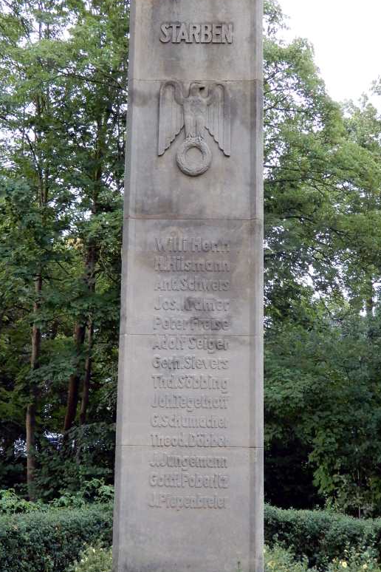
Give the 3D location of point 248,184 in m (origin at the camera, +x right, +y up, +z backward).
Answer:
(0.50, 0.87, -6.73)

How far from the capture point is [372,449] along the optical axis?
15.4 m

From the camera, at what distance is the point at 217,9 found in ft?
22.8

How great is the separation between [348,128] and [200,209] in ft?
86.5

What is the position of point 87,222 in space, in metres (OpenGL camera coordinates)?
(-2.28, 1.41, -17.45)

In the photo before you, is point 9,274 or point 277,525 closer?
point 277,525

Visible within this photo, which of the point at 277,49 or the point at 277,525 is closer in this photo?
the point at 277,525

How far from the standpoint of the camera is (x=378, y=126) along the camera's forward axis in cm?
3260

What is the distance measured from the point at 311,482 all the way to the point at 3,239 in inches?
345

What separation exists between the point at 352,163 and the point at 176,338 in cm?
1331

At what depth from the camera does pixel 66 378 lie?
17438 mm

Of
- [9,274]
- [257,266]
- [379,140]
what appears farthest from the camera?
[379,140]

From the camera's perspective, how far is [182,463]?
250 inches

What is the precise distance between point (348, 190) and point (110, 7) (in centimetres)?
726

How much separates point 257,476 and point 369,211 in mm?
13948

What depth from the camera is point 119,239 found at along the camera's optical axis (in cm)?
1625

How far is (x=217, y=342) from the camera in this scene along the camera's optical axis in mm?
6515

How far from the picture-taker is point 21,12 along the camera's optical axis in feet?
69.0

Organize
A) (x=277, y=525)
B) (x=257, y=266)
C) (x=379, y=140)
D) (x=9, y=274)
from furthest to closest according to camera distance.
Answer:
(x=379, y=140), (x=9, y=274), (x=277, y=525), (x=257, y=266)

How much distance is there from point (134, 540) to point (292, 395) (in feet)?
29.7

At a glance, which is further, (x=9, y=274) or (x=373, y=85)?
(x=373, y=85)

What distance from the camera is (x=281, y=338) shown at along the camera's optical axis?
55.3 ft

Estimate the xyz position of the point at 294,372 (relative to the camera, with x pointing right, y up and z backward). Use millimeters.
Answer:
(2090, -1733, -15827)
